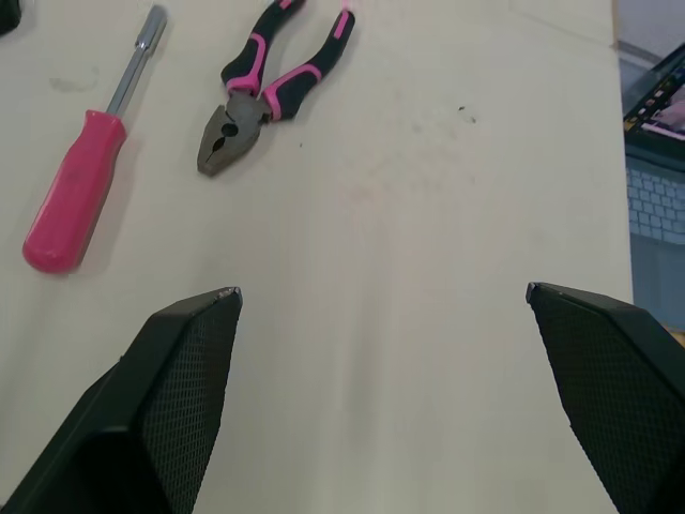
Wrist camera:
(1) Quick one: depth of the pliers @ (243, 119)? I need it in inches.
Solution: 9.5
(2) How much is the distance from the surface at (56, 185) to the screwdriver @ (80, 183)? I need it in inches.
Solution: 0.4
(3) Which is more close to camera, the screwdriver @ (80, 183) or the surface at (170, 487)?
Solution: surface at (170, 487)
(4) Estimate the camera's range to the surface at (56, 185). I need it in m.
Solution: 0.202
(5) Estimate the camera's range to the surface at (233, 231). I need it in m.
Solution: 0.232
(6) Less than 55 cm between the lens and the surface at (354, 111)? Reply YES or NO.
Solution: YES
